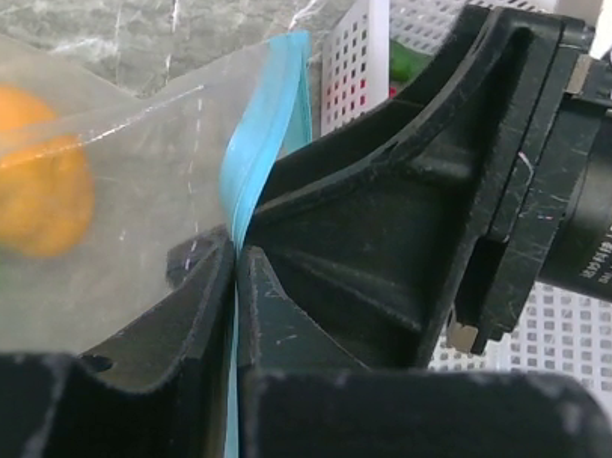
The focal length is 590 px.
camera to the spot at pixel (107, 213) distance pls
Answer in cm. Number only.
34.2
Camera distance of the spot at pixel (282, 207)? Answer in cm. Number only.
15.8
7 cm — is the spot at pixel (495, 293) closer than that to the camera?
No
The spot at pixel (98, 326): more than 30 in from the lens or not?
No
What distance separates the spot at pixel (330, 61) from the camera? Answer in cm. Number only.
41.6
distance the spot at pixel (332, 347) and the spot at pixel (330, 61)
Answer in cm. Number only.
35.9
